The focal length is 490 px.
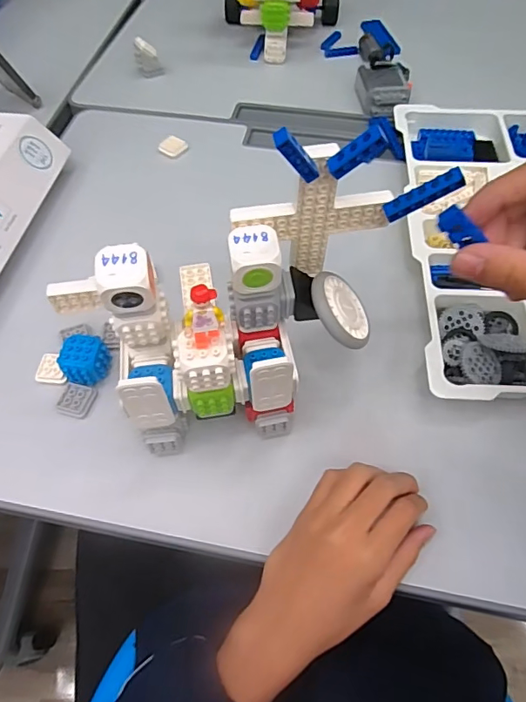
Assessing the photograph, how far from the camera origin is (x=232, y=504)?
1.224 feet

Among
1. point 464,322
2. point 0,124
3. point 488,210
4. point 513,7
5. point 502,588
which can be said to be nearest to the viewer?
point 488,210

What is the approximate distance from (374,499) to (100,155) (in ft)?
1.57

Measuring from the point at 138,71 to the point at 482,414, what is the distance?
25.40 inches

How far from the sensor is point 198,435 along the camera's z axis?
39.3cm

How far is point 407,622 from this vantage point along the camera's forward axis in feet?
1.46

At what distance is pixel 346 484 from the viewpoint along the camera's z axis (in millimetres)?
330

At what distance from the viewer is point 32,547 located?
0.81m

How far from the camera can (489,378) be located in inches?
15.80

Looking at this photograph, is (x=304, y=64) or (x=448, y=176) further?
(x=304, y=64)

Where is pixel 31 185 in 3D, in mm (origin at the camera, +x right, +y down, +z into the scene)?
(-239, -172, 506)

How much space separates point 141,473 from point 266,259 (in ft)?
0.65

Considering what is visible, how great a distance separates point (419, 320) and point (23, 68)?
2.171 feet

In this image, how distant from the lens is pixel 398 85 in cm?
60.8

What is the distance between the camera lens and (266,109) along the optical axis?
2.109ft

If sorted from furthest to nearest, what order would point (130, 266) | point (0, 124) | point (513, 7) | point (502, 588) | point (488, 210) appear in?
point (513, 7) → point (0, 124) → point (502, 588) → point (130, 266) → point (488, 210)

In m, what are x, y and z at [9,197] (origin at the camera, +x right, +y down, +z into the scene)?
(-0.252, -0.153, 0.486)

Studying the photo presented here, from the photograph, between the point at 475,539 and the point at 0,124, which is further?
the point at 0,124

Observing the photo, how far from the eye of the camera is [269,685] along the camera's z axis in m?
0.30

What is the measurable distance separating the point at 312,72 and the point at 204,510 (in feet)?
2.11

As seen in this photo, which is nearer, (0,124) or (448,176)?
(448,176)

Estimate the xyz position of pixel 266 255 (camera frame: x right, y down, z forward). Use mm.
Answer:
(2, -56, 289)

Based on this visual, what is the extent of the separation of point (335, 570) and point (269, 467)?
0.337 ft
